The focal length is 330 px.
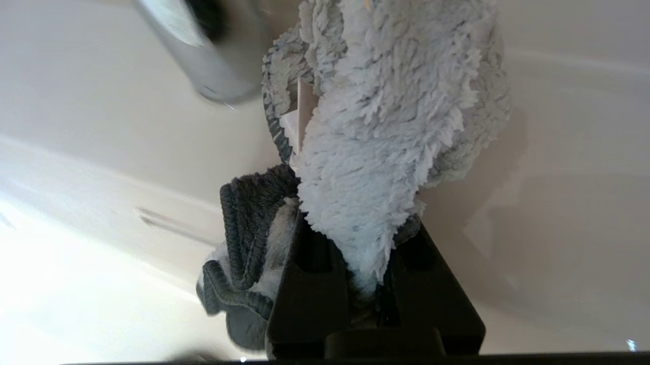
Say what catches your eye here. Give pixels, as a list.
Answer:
- towel (386, 126)

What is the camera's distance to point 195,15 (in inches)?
3.90

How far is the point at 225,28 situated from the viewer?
106mm

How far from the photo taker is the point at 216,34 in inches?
4.19
